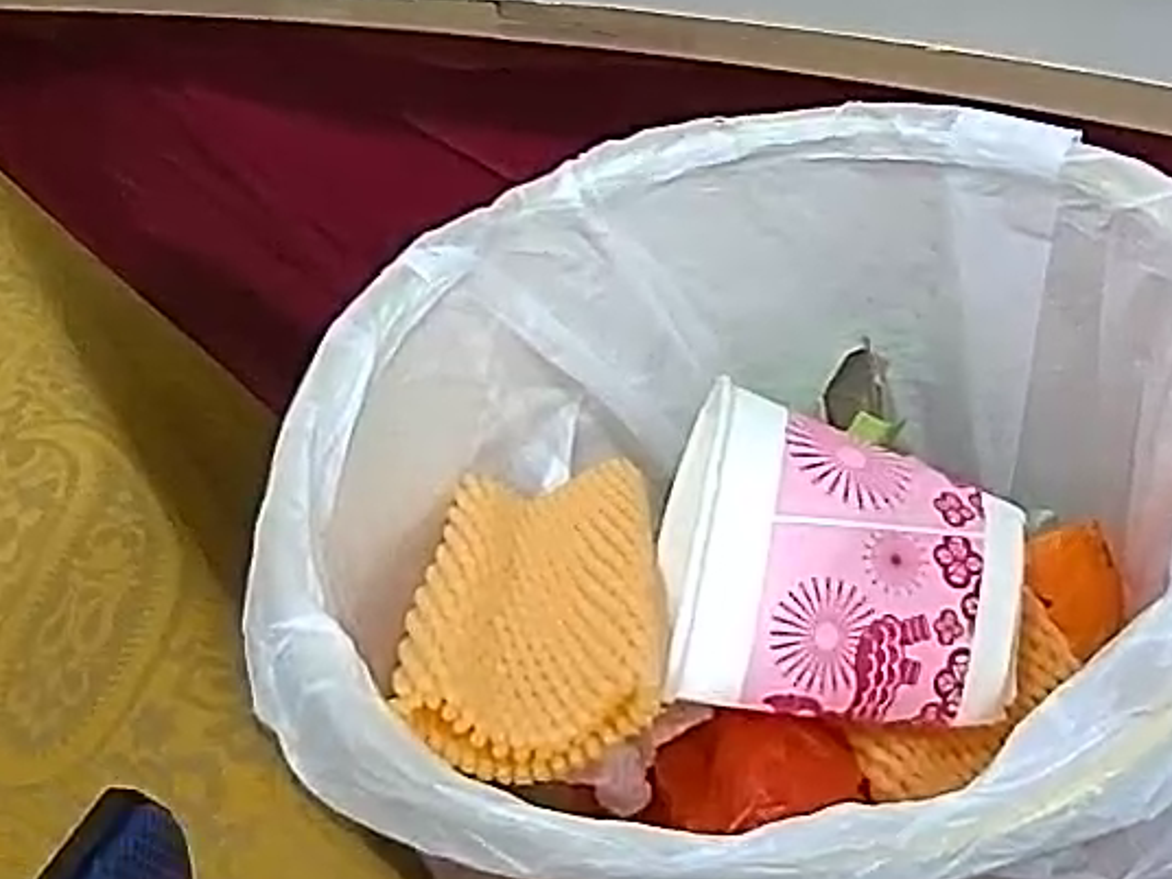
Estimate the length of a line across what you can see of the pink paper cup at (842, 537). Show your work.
Real size: about 6.8 cm
Edges: (826, 715), (852, 441)
Size in pixels = sqrt((852 - 826)^2 + (715 - 441)^2) = 275 px
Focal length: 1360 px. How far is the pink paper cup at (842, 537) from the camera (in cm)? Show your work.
Depth = focal length * real size / size in pixels = 1360 * 6.8 / 275 = 33.6 cm
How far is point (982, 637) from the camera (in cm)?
32.4
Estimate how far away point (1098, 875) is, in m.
0.264
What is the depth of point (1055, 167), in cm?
37.1
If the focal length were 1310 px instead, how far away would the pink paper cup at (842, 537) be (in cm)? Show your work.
Depth = focal length * real size / size in pixels = 1310 * 6.8 / 275 = 32.4 cm
